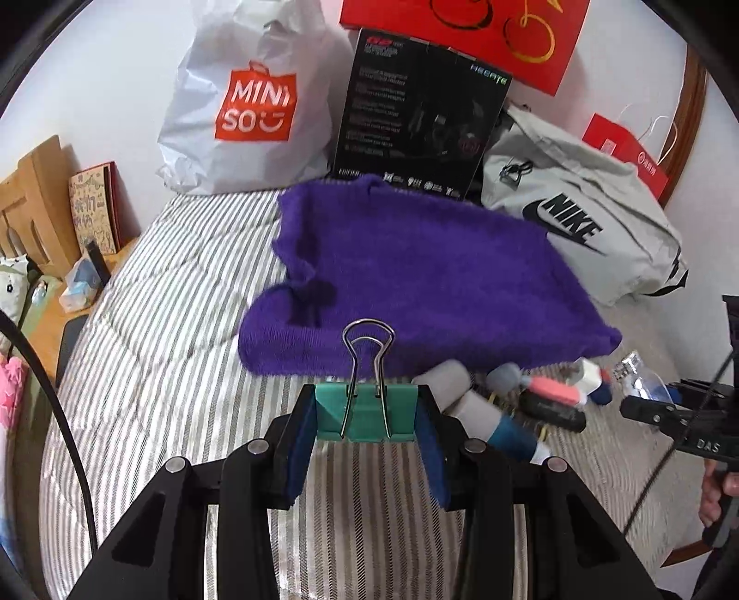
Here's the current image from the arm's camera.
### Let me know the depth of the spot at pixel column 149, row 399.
about 15 cm

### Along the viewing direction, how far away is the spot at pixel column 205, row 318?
about 20 cm

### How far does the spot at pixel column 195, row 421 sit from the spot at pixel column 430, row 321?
about 19 cm

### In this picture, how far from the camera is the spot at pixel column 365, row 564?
about 11 cm

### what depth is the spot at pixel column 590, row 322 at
about 25 cm

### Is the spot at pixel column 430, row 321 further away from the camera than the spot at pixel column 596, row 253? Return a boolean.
false

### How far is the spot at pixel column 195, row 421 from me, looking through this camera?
about 15 cm

